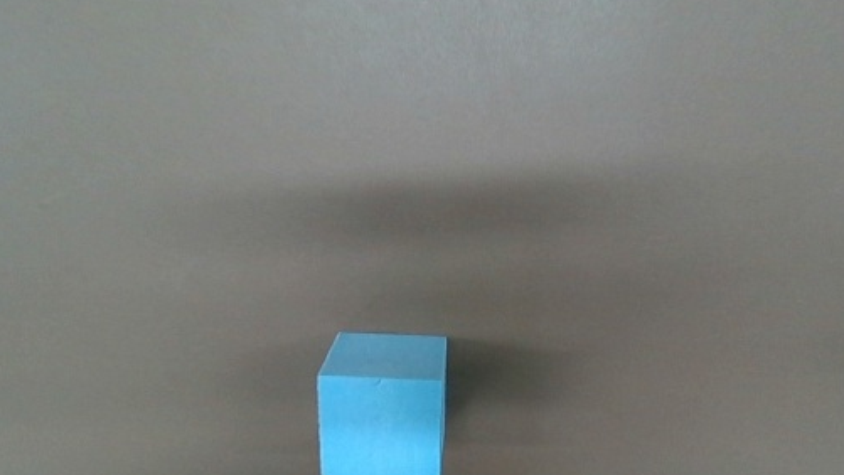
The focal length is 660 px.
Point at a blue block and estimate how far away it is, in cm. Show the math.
Pixel: (379, 379)
Edge pixels: (319, 406), (444, 411)
Size in the image = √((444 - 319)² + (411 - 406)²) = 125 px
Real size ≈ 5.9 cm
Depth = focal length × real size / size in the image = 660 × 5.9 / 125 = 31.2 cm
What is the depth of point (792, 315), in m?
0.356
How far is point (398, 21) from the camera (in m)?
0.308
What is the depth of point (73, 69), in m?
0.319
